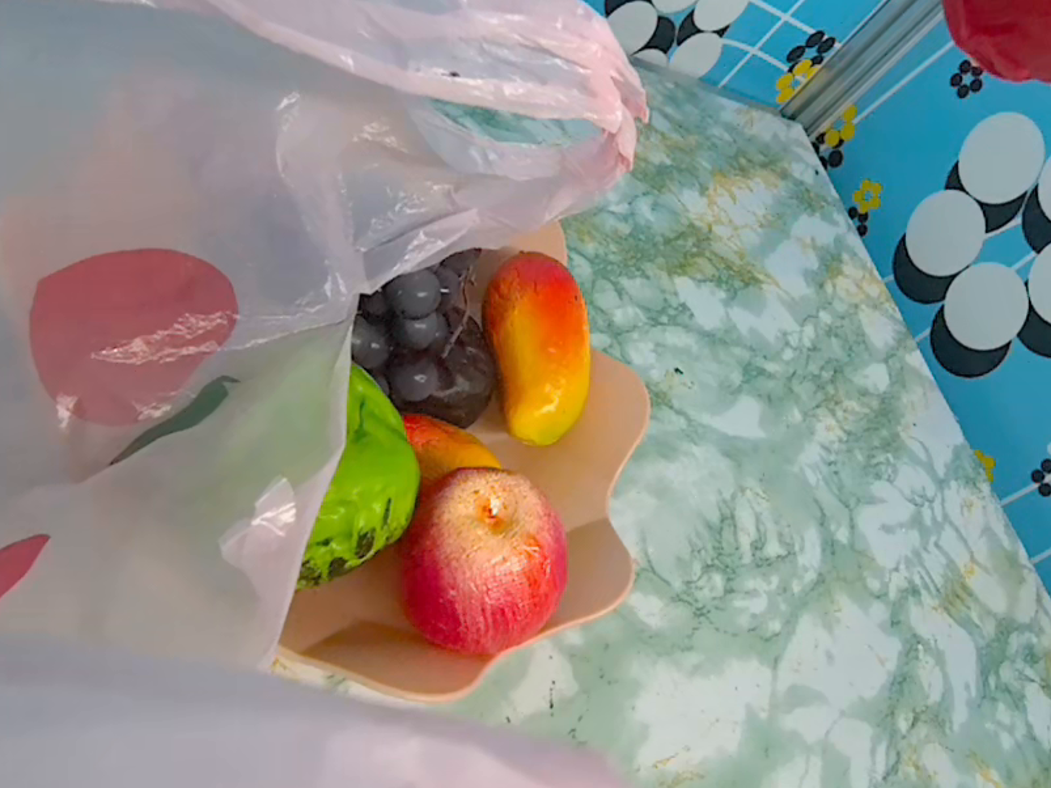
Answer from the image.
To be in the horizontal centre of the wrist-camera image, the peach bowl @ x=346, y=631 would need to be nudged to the right.
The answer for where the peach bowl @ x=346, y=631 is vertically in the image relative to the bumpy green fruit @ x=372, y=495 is down.
